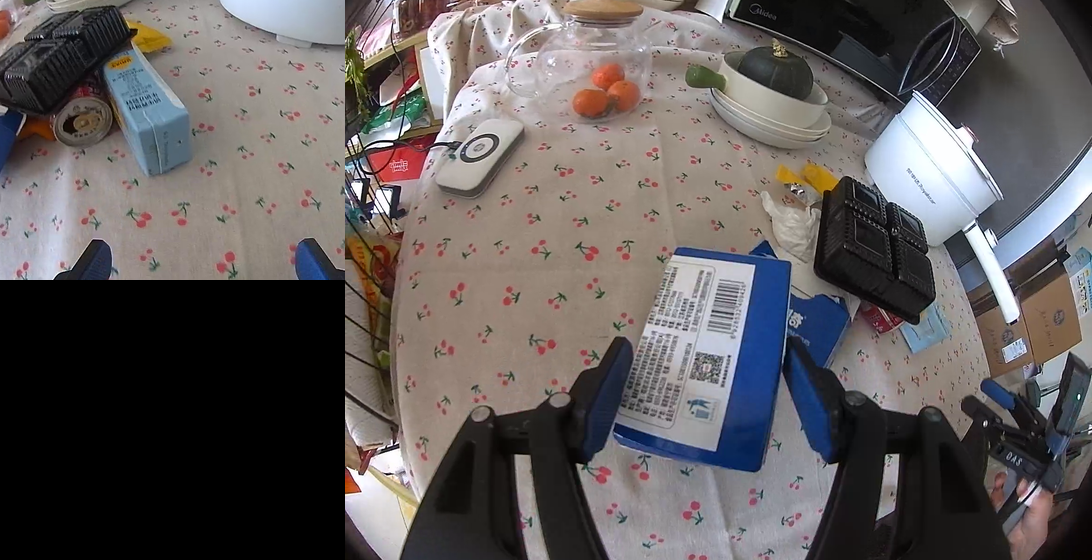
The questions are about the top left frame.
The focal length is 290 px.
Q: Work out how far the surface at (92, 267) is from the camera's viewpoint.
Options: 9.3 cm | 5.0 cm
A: 9.3 cm
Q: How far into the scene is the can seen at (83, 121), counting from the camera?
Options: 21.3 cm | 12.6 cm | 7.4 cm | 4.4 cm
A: 21.3 cm
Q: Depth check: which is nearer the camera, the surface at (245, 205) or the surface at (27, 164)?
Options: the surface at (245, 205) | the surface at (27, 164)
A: the surface at (245, 205)
